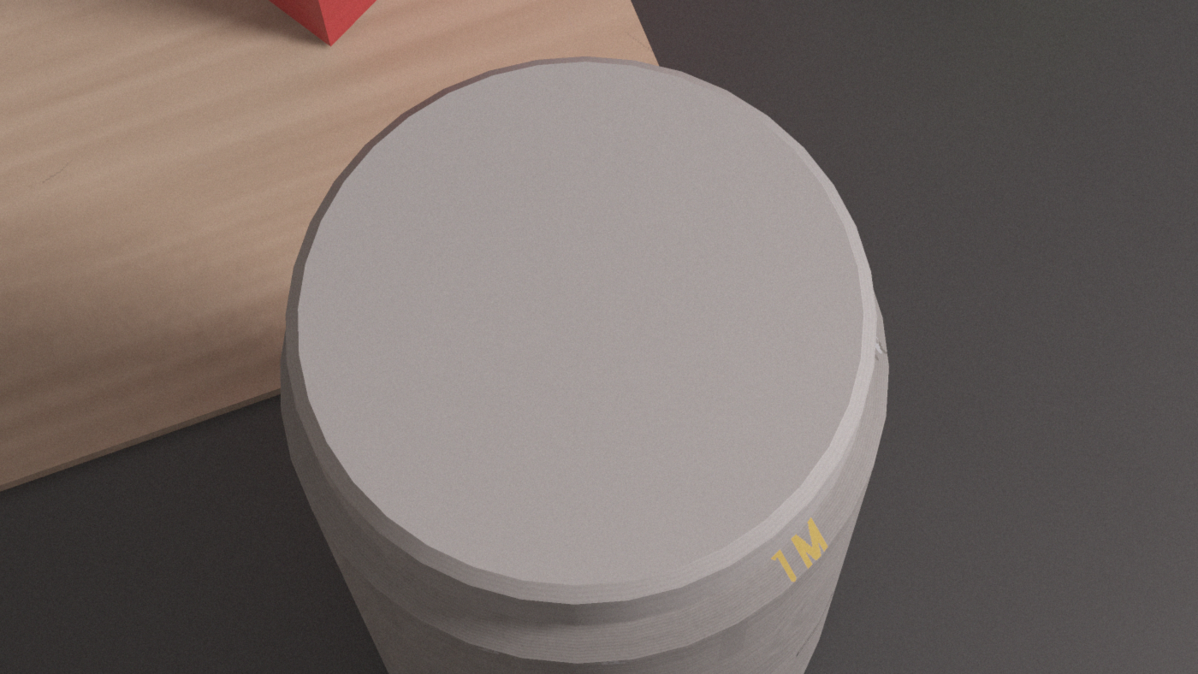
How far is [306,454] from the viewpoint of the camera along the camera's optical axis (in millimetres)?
307

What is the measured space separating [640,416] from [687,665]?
4.2 cm

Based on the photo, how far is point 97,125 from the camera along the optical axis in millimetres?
447

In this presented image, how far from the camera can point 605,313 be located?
295 millimetres

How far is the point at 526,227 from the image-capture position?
0.985 ft

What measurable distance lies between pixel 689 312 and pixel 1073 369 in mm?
155

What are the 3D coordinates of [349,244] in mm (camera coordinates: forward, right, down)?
(300, -34, -13)

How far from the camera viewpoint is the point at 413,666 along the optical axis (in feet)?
1.122

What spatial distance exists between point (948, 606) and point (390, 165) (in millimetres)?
160

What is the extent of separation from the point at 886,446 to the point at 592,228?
0.139 metres

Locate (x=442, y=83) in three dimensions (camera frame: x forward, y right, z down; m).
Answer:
(0.449, -0.032, -0.052)

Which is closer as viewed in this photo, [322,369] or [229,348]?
[322,369]

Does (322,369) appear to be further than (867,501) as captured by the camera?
No

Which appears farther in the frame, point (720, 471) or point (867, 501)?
point (867, 501)

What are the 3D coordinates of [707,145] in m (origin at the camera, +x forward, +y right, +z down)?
(0.304, 0.015, -0.027)

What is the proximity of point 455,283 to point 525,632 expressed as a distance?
0.159 feet

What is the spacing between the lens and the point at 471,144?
30.5 centimetres

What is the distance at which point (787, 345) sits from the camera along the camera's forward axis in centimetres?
29.3

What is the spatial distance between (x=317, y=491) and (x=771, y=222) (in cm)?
7.4

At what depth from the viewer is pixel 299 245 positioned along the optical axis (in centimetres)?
43.6

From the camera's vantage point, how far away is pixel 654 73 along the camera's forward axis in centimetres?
30.9
